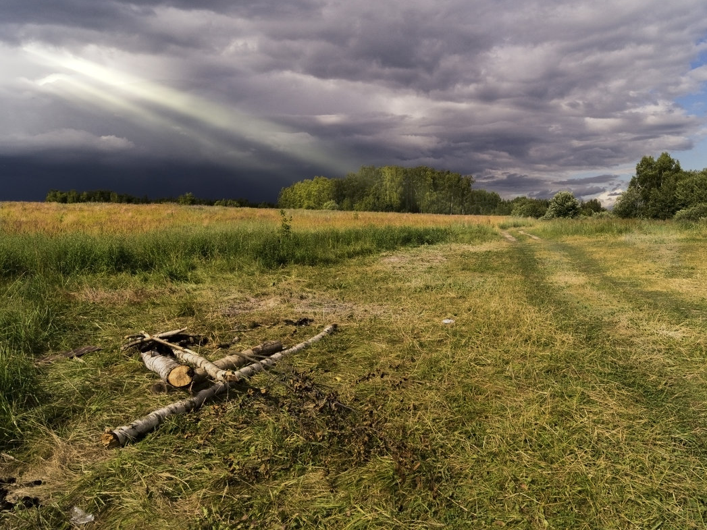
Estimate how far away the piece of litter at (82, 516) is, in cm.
253.3
